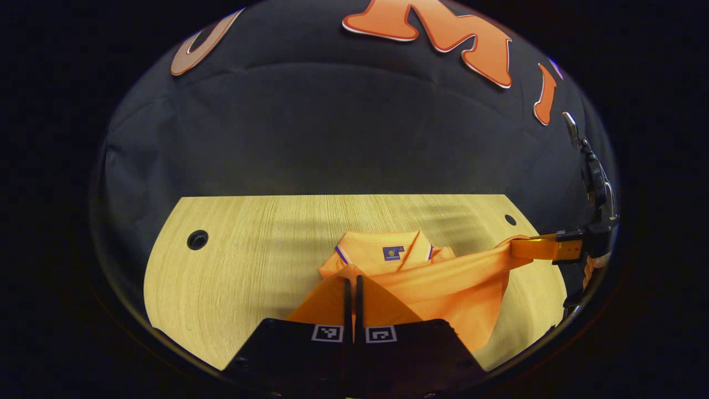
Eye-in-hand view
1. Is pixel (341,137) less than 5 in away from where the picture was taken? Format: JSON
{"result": false}
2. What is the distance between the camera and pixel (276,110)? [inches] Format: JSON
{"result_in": 9.9}
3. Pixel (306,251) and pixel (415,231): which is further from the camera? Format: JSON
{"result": "pixel (415,231)"}
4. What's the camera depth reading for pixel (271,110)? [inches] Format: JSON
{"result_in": 9.7}
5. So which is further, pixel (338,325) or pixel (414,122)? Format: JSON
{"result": "pixel (414,122)"}
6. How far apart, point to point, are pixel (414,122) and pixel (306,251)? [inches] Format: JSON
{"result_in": 13.7}
